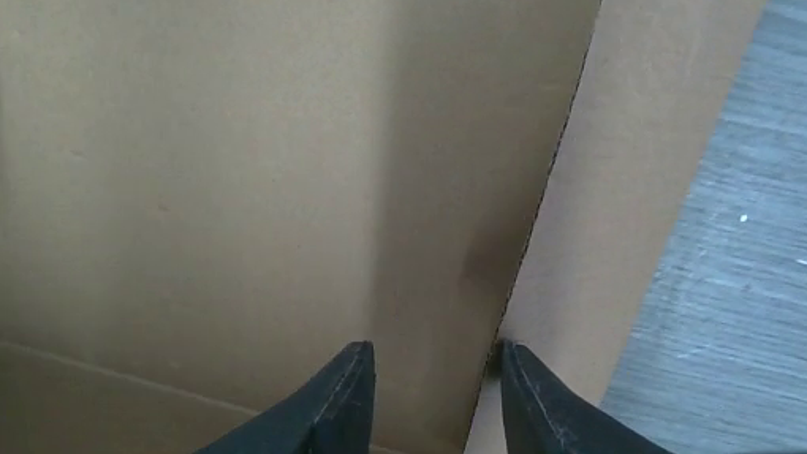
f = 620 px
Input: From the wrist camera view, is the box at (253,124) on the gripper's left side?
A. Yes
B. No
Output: A
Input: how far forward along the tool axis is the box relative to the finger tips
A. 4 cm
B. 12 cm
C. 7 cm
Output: C
